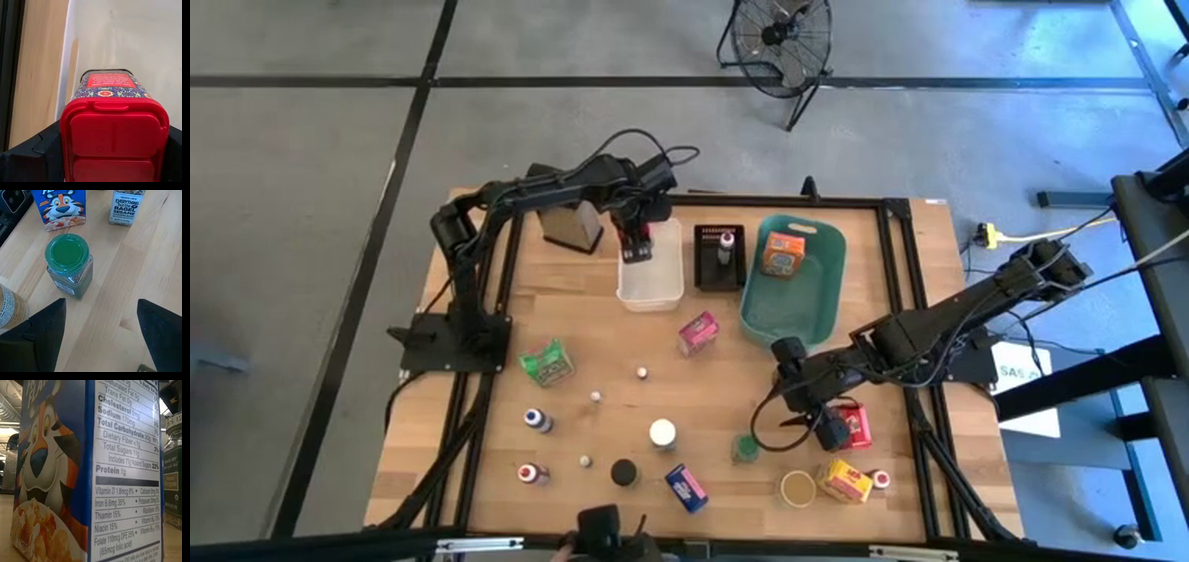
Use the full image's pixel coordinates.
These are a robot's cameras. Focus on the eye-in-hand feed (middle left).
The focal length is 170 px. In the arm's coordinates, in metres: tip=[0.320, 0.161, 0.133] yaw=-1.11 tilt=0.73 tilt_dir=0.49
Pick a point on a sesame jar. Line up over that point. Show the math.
Sesame jar: at (126, 203)
Where the gripper would land: (97, 327)
Gap right in the image ≈ 0.046 m
Gap up in the image ≈ 0.171 m
Image right, in the arm's axes = (cos(yaw), sin(yaw)) = (cos(-1.11), sin(-1.11)) = (0.445, -0.896)
Image up, in the arm's axes = (-sin(yaw), cos(yaw)) = (0.896, 0.445)
Move = gap right × image right + gap up × image up = 0.046 × (0.445, -0.896) + 0.171 × (0.896, 0.445) = (0.174, 0.035) m
Goal = tip + move = (0.320, 0.161) + (0.174, 0.035) = (0.494, 0.196) m
Length of the move = √(0.174² + 0.035²) = 0.177 m
Lined up to begin with (within 0.02 m)? 0.177 ≥ 0.02, so no
